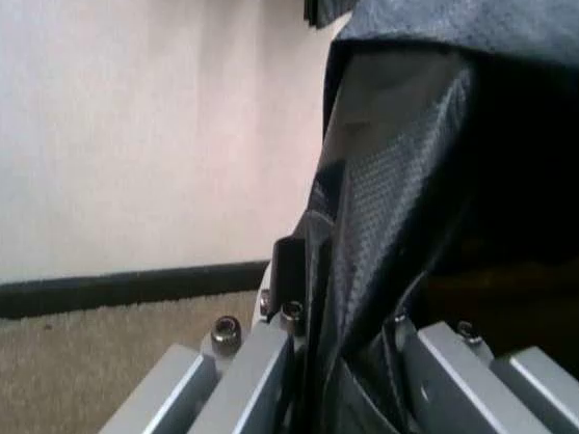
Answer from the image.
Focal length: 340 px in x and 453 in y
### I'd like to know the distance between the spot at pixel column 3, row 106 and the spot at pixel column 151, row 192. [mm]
about 164 millimetres

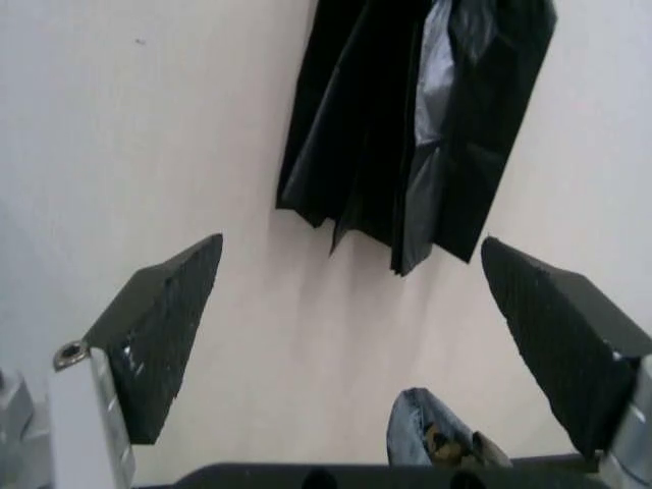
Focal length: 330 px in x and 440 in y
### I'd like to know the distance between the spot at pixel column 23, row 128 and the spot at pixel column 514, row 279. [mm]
about 403 millimetres

